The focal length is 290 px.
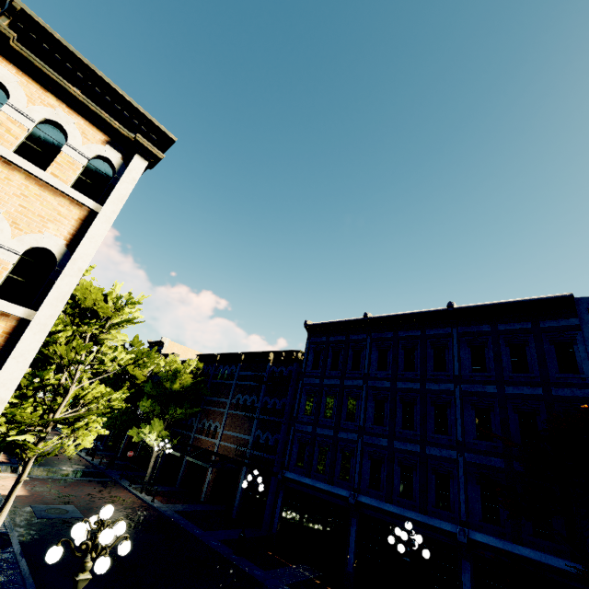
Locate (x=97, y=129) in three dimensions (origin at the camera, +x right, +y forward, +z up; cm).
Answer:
(-442, 660, 370)

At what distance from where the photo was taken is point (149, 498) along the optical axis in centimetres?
2066

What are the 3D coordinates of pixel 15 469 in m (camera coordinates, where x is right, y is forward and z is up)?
(-19.93, 21.02, -12.51)

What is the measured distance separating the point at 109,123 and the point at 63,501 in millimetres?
21157

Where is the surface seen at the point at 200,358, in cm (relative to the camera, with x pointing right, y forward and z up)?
(-1052, 3284, -713)

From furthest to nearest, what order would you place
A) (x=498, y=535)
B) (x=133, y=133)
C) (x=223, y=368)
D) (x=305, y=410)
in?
(x=223, y=368)
(x=305, y=410)
(x=498, y=535)
(x=133, y=133)

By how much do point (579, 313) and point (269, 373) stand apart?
64.6 feet

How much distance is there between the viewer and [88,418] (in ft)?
43.2

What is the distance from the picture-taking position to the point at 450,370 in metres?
15.1

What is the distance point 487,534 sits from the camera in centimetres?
1159

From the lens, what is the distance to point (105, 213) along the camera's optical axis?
6312 mm

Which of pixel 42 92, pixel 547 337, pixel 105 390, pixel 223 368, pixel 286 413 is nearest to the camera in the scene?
pixel 42 92

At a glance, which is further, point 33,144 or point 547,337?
point 547,337

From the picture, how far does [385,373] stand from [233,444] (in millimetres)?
14260

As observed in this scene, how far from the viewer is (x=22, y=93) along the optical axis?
567 centimetres

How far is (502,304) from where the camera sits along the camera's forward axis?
46.6 ft

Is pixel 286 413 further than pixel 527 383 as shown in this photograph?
Yes

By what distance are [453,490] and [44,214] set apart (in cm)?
1704

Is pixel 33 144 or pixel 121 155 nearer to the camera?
pixel 33 144

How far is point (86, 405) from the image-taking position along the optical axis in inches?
545

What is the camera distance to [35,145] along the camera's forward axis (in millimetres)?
5848

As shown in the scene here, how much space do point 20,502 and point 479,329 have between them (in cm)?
2578

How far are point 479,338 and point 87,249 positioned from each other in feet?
53.8
